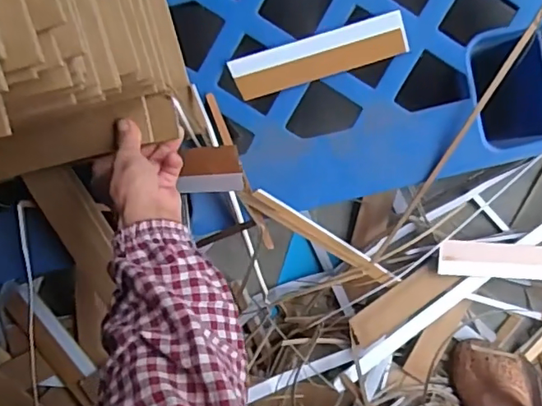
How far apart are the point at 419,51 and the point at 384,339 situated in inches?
13.55

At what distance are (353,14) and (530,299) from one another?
17.37 inches

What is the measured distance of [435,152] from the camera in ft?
1.828

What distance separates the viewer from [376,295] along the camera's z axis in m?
0.678

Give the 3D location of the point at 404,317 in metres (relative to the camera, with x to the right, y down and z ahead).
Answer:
(0.170, 0.146, 0.654)

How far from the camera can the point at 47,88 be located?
13.27 inches

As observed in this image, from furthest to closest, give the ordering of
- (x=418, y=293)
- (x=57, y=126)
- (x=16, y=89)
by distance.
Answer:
(x=418, y=293), (x=57, y=126), (x=16, y=89)

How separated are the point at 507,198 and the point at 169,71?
0.459 metres

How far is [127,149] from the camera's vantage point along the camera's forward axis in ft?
1.543

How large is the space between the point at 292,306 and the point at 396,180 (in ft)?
0.829

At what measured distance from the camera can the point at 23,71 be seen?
28.3cm

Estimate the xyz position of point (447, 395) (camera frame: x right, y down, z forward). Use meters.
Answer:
(0.237, 0.260, 0.684)

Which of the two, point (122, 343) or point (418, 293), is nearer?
point (122, 343)

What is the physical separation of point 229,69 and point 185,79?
0.151 ft

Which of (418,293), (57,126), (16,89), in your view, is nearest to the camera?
(16,89)

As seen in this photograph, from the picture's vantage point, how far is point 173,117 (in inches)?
20.13

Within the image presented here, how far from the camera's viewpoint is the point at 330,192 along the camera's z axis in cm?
58.2

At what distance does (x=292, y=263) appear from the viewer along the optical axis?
71.8 centimetres

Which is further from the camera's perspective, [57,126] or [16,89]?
[57,126]

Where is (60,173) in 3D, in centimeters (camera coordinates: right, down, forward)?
(-20.6, -2.7, 55.6)

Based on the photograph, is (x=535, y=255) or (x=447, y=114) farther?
(x=535, y=255)

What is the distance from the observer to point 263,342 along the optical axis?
720 millimetres

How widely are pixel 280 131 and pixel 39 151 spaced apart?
232 millimetres
